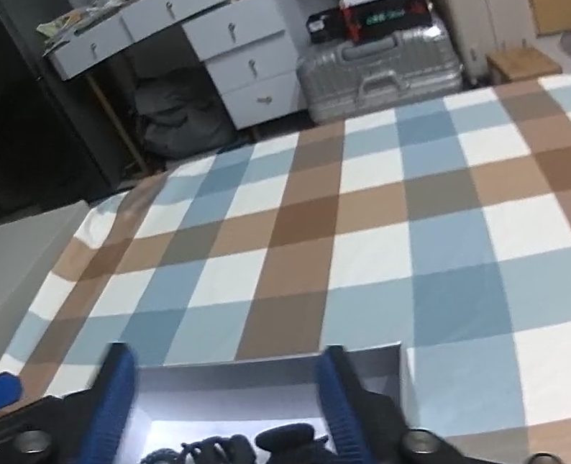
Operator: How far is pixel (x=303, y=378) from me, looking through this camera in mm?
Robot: 221 mm
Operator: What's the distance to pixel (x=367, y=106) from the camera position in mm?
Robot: 1233 mm
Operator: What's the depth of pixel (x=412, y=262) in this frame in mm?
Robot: 321 mm
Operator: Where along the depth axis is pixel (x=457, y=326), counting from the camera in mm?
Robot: 262 mm
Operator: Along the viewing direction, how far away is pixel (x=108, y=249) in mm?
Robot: 521 mm
